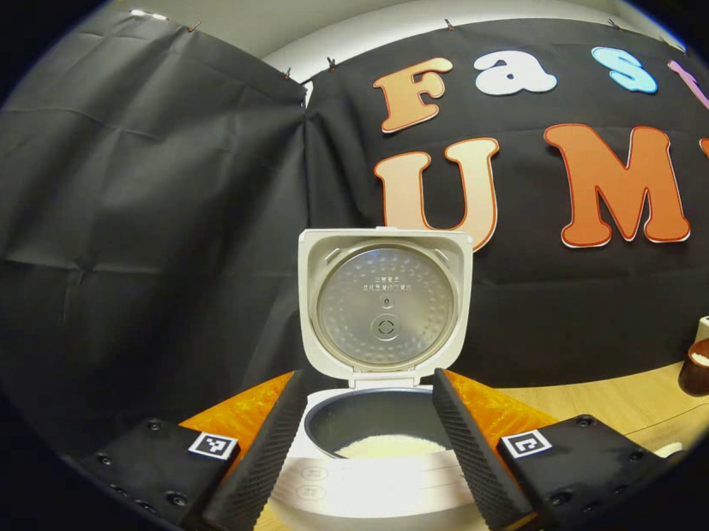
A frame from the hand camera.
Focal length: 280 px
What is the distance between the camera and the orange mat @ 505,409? About 9.0 centimetres.
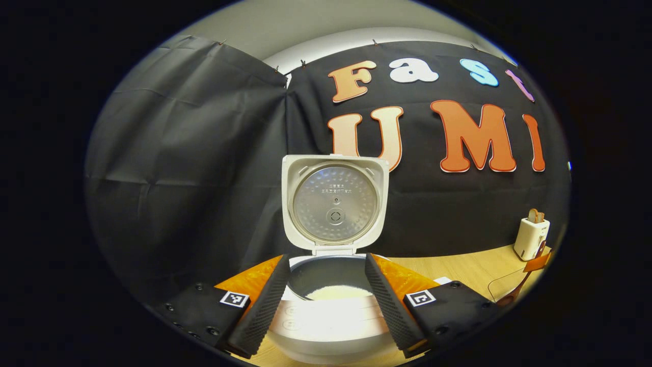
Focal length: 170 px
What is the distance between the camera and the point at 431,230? About 51.2 centimetres.
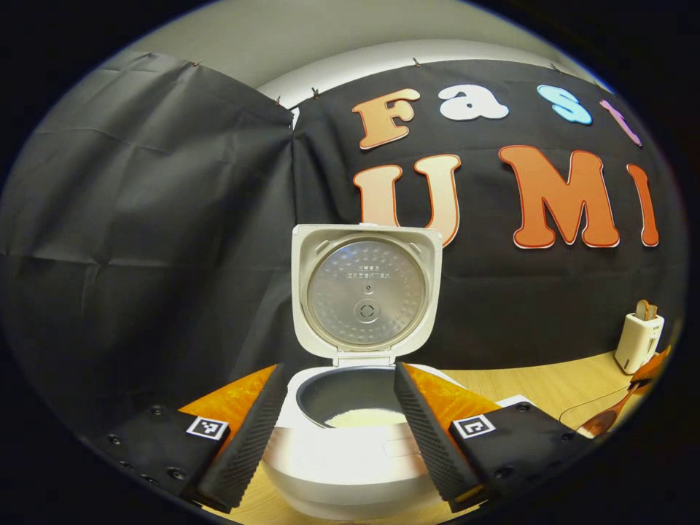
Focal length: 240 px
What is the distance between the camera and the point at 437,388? About 10.6 centimetres.
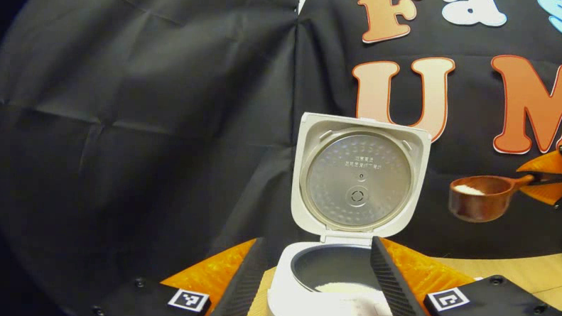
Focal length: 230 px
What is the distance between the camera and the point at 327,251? About 39.3 centimetres.
